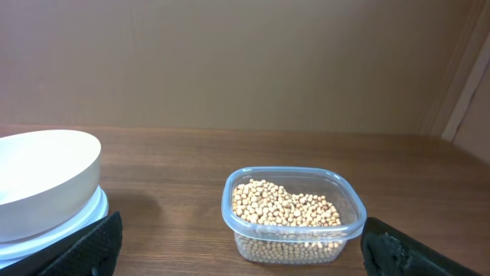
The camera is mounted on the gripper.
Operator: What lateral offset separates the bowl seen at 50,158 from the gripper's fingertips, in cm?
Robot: 28.0 cm to the left.
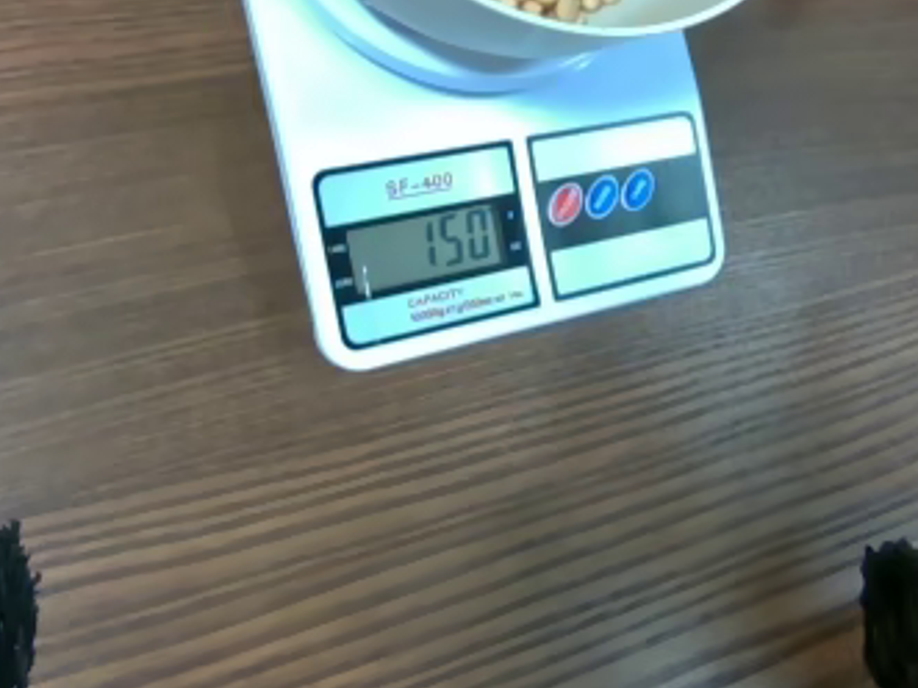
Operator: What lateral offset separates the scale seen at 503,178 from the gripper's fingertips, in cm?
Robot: 1.0 cm to the right.
